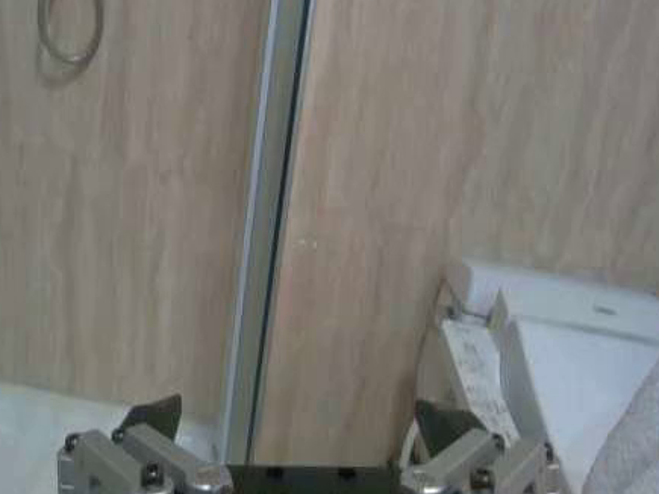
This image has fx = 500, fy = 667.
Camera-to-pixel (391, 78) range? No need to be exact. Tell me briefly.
Pixel (391, 78) appears at a camera distance of 1085 mm.
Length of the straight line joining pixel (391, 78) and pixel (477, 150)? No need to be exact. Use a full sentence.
The segment joining pixel (391, 78) and pixel (477, 150) has a length of 231 mm.
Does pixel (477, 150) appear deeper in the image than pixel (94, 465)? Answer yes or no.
yes
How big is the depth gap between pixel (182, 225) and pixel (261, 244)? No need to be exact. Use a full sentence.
How much farther pixel (182, 225) is than pixel (261, 244) from the camera: 367 mm.
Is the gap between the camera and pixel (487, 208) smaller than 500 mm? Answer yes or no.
no
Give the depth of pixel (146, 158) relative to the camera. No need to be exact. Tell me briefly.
Pixel (146, 158) has a depth from the camera of 1047 mm.
